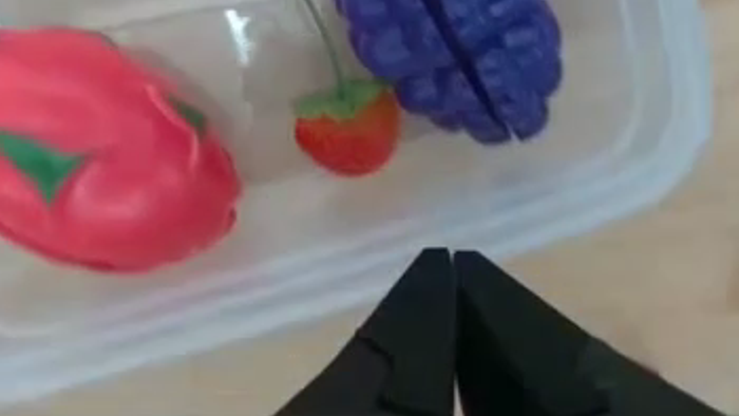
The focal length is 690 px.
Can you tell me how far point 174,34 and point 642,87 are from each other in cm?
13.1

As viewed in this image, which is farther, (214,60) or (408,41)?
(214,60)

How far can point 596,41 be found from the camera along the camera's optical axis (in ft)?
0.621

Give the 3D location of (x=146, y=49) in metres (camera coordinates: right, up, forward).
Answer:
(-0.057, 0.041, 0.176)

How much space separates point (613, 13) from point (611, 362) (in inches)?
5.76

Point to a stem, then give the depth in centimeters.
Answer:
[345, 127], 16.8 centimeters

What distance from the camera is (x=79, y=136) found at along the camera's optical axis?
135 millimetres

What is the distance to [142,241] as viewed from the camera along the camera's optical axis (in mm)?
146

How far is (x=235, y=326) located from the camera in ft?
0.628

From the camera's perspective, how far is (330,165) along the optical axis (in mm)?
174

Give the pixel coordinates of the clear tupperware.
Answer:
(640, 98)

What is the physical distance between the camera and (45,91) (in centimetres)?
13.3

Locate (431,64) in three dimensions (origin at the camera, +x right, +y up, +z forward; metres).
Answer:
(0.014, 0.032, 0.152)

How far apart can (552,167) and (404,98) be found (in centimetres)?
5.9

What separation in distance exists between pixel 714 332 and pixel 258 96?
0.503ft

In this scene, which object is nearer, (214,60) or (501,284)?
(501,284)

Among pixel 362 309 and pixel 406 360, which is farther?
pixel 362 309

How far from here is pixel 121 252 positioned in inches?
5.82

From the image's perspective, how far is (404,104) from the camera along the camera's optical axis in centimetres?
15.9
